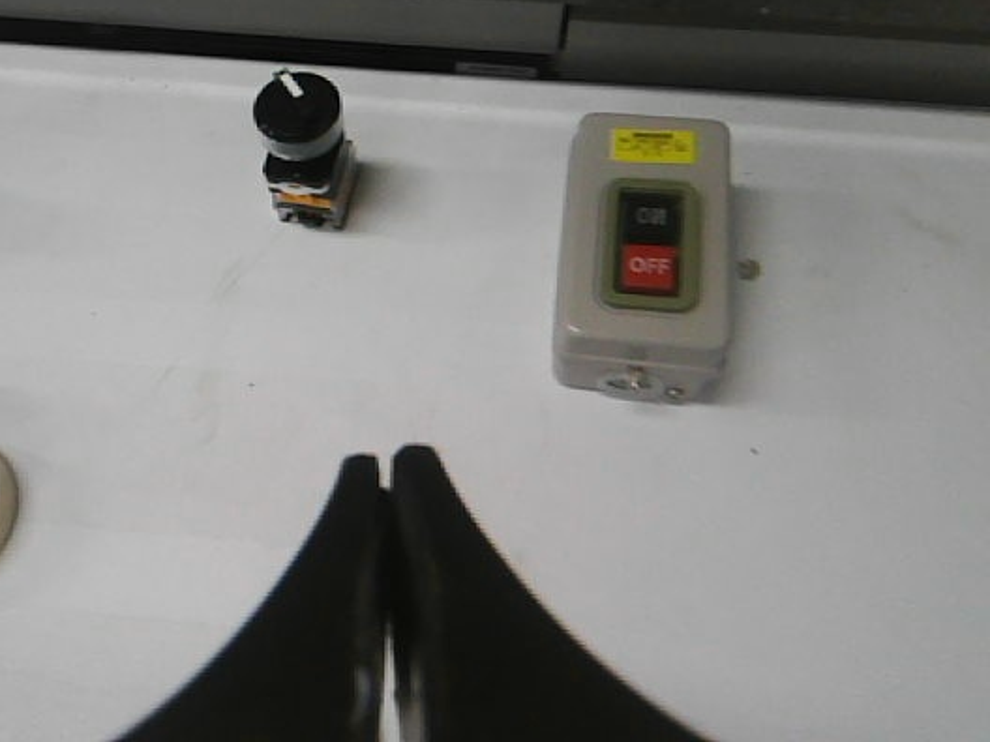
- How wide does the grey switch box measure?
- 58 mm.
- What's the camera depth reading for the grey switch box?
- 315 mm.
- Tell me how long the grey switch box is, end to end.
- 107 mm.
